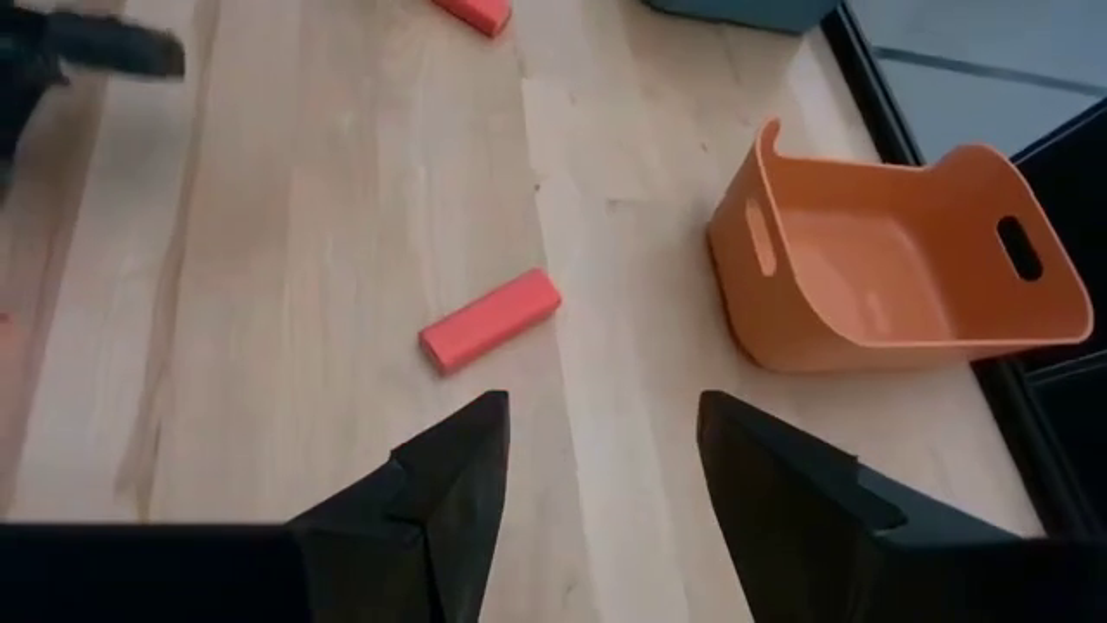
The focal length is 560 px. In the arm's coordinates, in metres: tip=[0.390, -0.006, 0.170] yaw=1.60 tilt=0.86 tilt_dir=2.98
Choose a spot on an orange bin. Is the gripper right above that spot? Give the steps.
Orange bin: pixel (900, 260)
Where the gripper would land: (500, 524)
Offset right in the picture ≈ 0.286 m
Offset up in the picture ≈ 0.191 m
Picture right, in the arm's axes = (cos(yaw), sin(yaw)) = (cos(1.60), sin(1.60)) = (-0.029, 1.000)
Picture up, in the arm's axes = (-sin(yaw), cos(yaw)) = (-1.000, -0.029)
Move = offset right * picture right + offset up * picture up = 0.286 * (-0.029, 1.000) + 0.191 * (-1.000, -0.029) = (-0.199, 0.280) m
Goal = tip + move = (0.390, -0.006) + (-0.199, 0.280) = (0.191, 0.274) m
Distance to move = sqrt((-0.199)^2 + 0.280^2) = 0.344 m
Lined up (within 0.02 m)? 0.344 >= 0.02, so no
